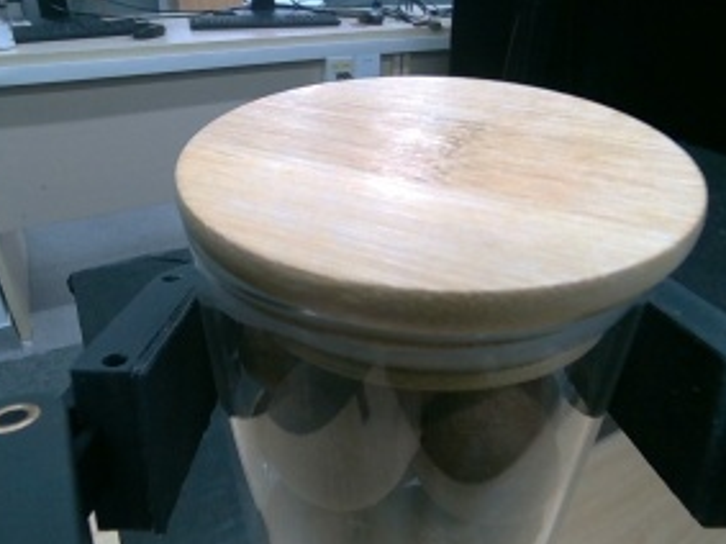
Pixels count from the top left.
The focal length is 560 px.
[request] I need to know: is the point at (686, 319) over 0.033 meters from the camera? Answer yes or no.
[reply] Yes
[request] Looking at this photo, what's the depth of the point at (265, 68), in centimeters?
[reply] About 147.4 centimeters
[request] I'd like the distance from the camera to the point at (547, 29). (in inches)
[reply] About 56.6 inches
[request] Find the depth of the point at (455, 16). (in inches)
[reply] About 58.7 inches
